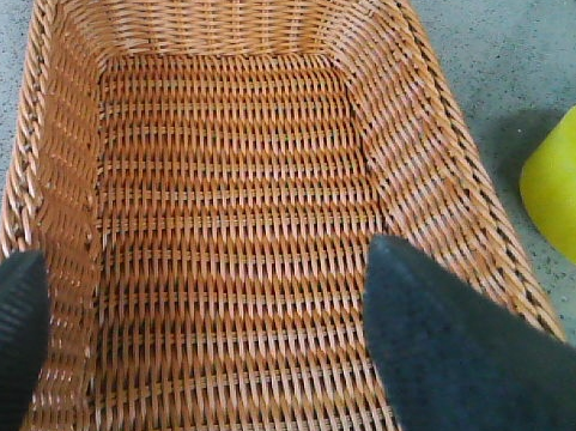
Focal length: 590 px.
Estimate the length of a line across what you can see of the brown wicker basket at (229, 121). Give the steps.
Real size ≈ 24.4 cm
Edge pixels: (4, 202), (497, 202)
Size in the image = 497 - 4 = 493 px
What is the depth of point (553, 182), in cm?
35.0
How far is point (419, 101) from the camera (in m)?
0.352
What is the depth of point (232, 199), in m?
0.352
